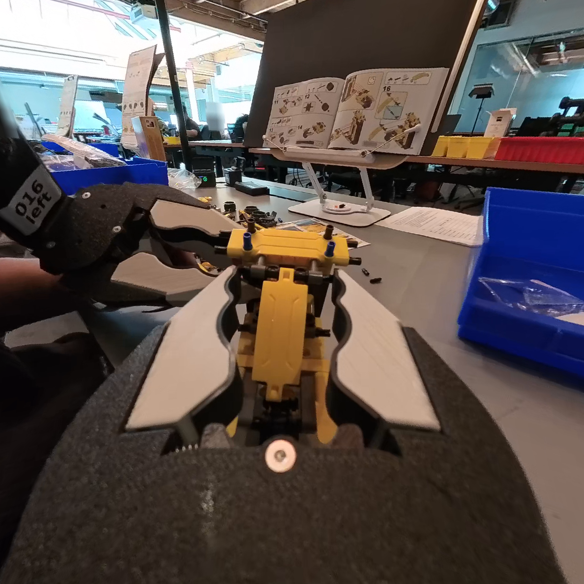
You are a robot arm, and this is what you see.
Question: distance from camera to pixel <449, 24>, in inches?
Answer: It's roughly 15.8 inches from the lens.

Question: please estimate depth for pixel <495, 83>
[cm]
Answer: It's about 508.4 centimetres away.

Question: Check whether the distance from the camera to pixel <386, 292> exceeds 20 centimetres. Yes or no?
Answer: Yes.

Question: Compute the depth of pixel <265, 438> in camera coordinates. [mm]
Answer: It's roughly 133 millimetres from the lens.

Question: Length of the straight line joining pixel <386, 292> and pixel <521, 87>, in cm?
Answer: About 731.2 centimetres apart.

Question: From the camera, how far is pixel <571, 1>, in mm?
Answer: It's 4425 millimetres away.

